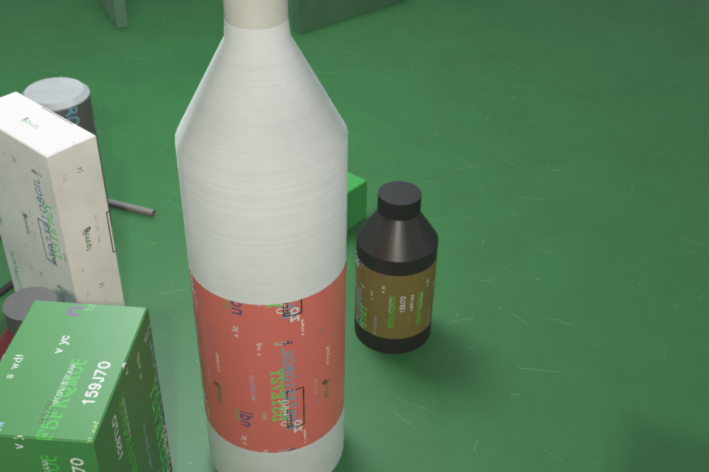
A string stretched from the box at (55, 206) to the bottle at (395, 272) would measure 23 cm.
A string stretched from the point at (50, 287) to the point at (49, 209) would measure 8 cm.
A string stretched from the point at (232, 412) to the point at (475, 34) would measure 74 cm.
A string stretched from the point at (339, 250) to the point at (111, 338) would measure 13 cm.
